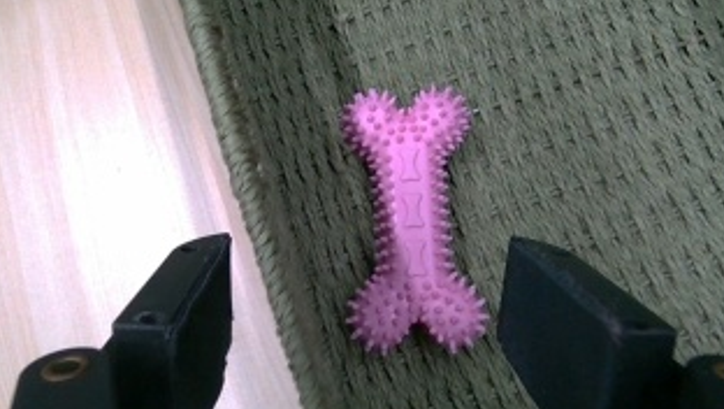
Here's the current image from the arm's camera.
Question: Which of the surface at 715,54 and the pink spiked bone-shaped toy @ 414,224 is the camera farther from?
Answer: the surface at 715,54

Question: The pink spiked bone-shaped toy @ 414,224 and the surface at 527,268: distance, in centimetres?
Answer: 12.2 centimetres

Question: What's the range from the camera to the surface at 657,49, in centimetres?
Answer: 26.8 centimetres

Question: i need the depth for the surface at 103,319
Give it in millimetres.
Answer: 241 millimetres

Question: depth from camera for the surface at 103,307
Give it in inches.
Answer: 9.5 inches

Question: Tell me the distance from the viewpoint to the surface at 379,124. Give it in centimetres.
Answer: 22.7 centimetres

